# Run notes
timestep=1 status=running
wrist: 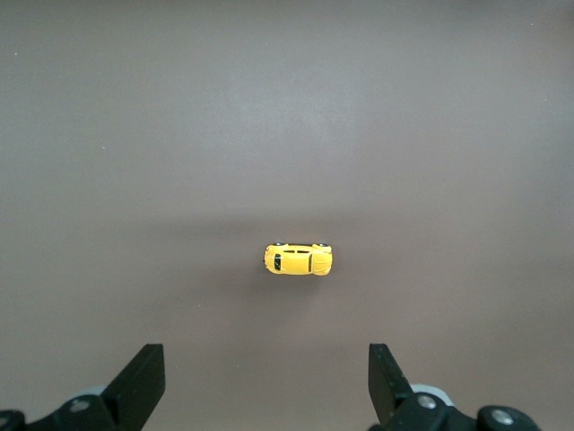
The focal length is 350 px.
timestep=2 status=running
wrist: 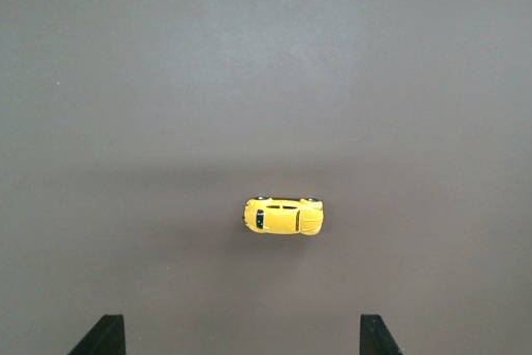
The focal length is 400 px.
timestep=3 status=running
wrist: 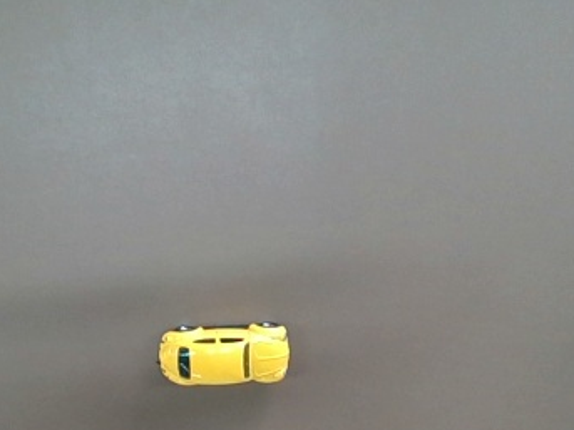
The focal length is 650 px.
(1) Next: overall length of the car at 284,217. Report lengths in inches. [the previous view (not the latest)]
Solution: 4.1 inches
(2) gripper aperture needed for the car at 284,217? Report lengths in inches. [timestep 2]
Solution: 1.9 inches
